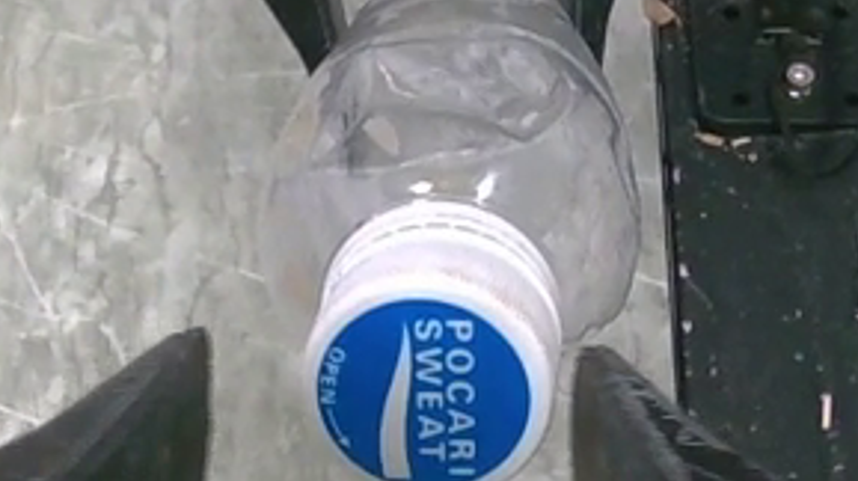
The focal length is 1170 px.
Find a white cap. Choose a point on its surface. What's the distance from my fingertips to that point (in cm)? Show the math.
Where the fingertips would meet: pixel (392, 371), depth ≈ 14.9 cm
White cap: pixel (431, 351), depth ≈ 13.0 cm
Forward = object depth - fingertip depth = 13.0 - 14.9 = -1.9 cm
Right of the fingertips ≈ 0.5 cm
Down from the fingertips ≈ -0.4 cm
Distance = sqrt(forward^2 + right^2 + down^2) = sqrt((-1.9)^2 + 0.5^2 + (-0.4)^2) = 2.0 cm
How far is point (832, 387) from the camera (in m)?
0.372
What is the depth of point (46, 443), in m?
0.107
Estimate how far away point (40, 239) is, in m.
0.419
